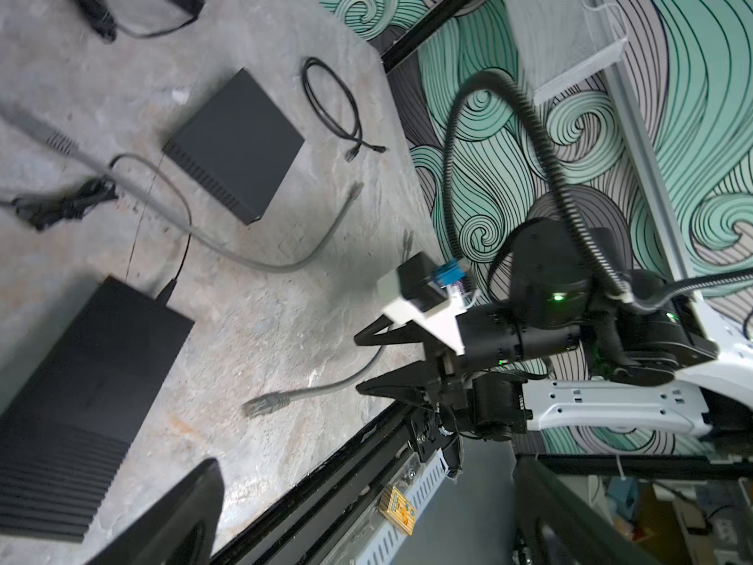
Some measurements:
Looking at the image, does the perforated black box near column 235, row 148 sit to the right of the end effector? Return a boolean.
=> false
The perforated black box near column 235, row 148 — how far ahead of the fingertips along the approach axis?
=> roughly 12.1 in
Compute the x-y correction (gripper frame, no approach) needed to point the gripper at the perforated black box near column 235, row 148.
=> left: 5.4 in and up: 2.5 in
